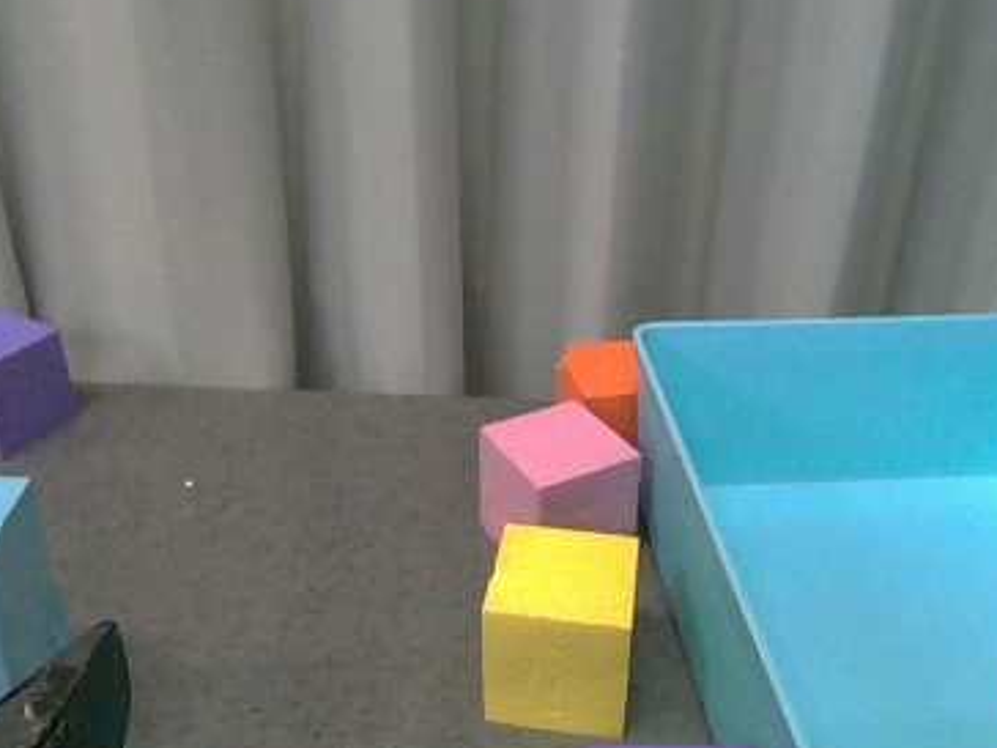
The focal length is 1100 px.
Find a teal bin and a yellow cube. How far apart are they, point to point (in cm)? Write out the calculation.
Teal bin: at (880, 497), depth ≈ 60.6 cm
Yellow cube: at (557, 612), depth ≈ 43.3 cm
Offset across the image ≈ 19.7 cm
Depth offset = 60.6 - 43.3 = 17.3 cm
Straight-line distance = √(offset across the image² + depth offset²) = √(19.7² + 17.3²) = 26.2 cm
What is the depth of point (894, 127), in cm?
63.6
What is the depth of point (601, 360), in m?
0.626
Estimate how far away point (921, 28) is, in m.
0.618
